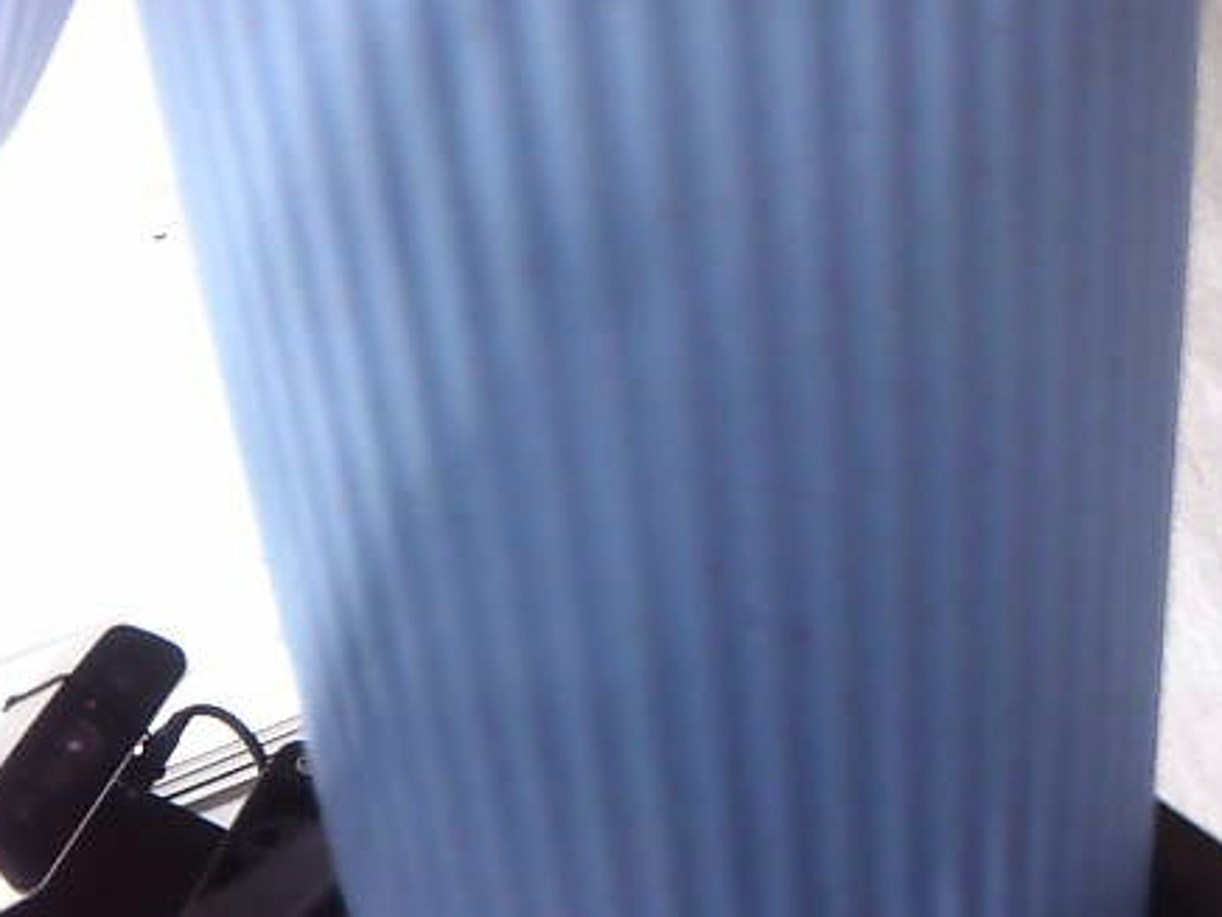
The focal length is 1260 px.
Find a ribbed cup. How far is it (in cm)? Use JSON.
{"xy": [688, 217], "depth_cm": 6.2}
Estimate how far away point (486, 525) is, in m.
0.070
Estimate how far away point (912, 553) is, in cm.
7.0
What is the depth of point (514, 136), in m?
0.062
